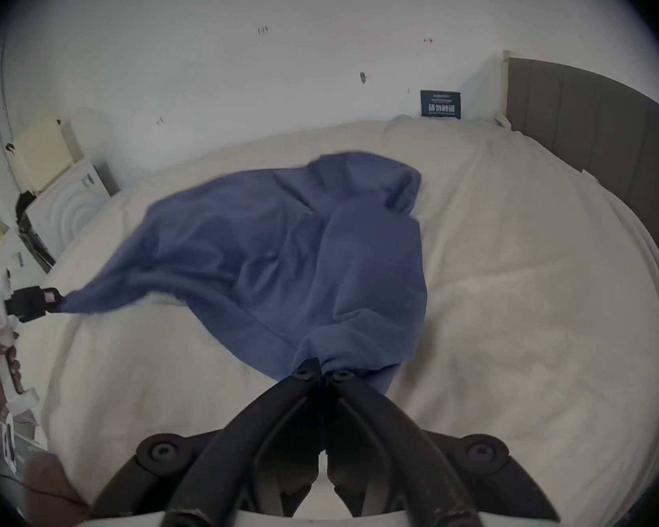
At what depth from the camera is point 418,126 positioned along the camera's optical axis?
592mm

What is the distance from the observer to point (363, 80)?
2.201ft

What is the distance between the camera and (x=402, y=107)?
0.734 meters

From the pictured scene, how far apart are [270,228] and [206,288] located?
10.1 cm

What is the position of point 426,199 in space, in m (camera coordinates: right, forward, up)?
(0.139, 0.296, 0.091)

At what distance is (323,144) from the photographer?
0.558m

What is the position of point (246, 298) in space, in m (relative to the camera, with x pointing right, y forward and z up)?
(-0.082, 0.212, -0.035)

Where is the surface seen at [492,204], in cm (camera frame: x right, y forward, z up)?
(23.6, 26.6, 8.4)

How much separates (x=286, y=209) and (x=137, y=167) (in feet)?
4.547

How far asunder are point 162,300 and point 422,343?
307 millimetres

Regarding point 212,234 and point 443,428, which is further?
point 212,234

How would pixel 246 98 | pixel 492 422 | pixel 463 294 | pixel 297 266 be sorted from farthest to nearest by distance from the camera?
1. pixel 246 98
2. pixel 297 266
3. pixel 463 294
4. pixel 492 422

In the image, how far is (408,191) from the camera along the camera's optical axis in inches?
10.98

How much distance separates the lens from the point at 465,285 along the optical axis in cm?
19.5

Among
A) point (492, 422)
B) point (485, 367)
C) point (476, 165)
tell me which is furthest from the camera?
point (476, 165)

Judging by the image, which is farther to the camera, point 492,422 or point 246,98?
point 246,98

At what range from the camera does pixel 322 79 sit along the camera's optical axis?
679 mm

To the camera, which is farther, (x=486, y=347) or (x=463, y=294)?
(x=463, y=294)

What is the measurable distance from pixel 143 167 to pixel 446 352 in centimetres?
156.7

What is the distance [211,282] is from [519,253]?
0.356m

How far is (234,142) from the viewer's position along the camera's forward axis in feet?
2.875

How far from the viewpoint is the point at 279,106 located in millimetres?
765

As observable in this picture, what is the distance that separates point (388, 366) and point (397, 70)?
96.1 centimetres
